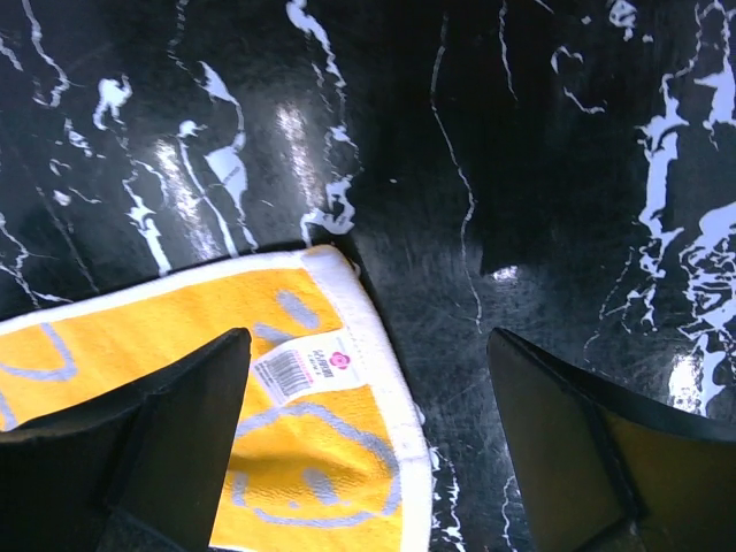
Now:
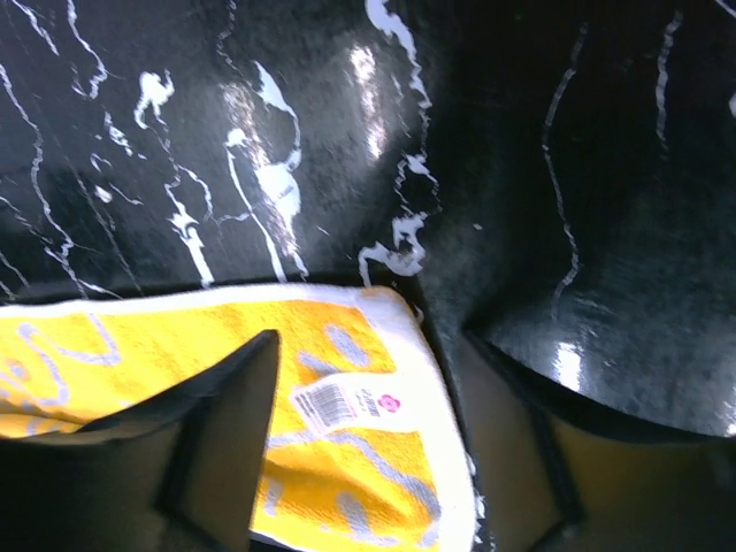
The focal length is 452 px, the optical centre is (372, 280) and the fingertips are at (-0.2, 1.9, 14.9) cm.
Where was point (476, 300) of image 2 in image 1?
[401, 247]
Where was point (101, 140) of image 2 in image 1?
[61, 145]
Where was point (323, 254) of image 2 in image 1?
[270, 225]
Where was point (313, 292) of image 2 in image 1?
[263, 260]
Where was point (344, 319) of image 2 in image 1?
[292, 282]
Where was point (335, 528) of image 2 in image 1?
[303, 501]
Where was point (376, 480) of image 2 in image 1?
[336, 442]
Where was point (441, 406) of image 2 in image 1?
[385, 354]
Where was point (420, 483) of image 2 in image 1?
[376, 438]
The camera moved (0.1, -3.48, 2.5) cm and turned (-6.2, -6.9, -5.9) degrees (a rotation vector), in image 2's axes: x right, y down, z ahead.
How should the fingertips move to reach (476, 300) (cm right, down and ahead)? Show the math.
Same point in image 1: (401, 247)
Lens distortion: small
Corrected for the turn = (401, 247) rotated by (6.2, 6.9, 5.9) degrees = (463, 202)
Disparity in y = 202 - 300 = -98 px
Pixels from centre = 202 - 280 = -78 px
Depth = (focal length * move down - pixels from centre * move ahead) / disparity = (452 * (-3.48) - (-78) * 2.5) / (-98) = (-1572.96 - (-195)) / (-98) = -1377.96 / (-98) = 14.1 cm
Right of the camera = (x - centre x) * depth / focal length = (476 - 372) * 14.1 / 452 = 3.2 cm
Down from the camera = (y - centre y) * depth / focal length = (300 - 280) * 14.1 / 452 = 0.6 cm
Offset = (right, down, depth) - fingertips = (3.2, 0.6, 14.1) - (-0.2, 1.9, 14.9) = (3.4, -1.3, -0.8) cm
Between the fingers? maybe
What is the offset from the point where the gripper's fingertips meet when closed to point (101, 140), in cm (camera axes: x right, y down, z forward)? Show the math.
Same point in image 1: (61, 145)
Lens distortion: small
Corrected for the turn = (61, 145) rotated by (6.2, 6.9, 5.9) degrees = (142, 73)
Disparity in y = 73 - 140 = -67 px
Pixels from centre = 73 - 280 = -207 px
Depth = (focal length * move down - pixels from centre * move ahead) / disparity = (452 * (-3.48) - (-207) * 2.5) / (-67) = (-1572.96 - (-517.5)) / (-67) = -1055.46 / (-67) = 15.8 cm
Right of the camera = (x - centre x) * depth / focal length = (101 - 372) * 15.8 / 452 = -9.5 cm
Down from the camera = (y - centre y) * depth / focal length = (140 - 280) * 15.8 / 452 = -4.9 cm
Offset = (right, down, depth) - fingertips = (-9.5, -4.9, 15.8) - (-0.2, 1.9, 14.9) = (-9.3, -6.8, 0.9) cm
Between the fingers? no
